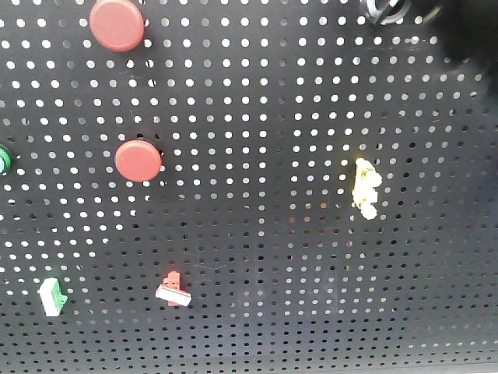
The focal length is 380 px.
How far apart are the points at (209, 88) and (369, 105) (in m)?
0.144
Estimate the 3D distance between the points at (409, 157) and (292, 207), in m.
0.124
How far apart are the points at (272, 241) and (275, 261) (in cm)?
2.5
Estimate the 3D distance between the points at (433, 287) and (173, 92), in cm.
36.0
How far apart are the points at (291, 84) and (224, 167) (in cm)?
9.8
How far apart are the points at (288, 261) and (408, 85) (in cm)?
21.2
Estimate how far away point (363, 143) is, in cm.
36.0
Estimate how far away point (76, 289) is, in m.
0.417
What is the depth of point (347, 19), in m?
0.313
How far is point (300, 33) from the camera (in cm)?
31.5
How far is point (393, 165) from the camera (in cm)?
37.5
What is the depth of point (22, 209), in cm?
36.8
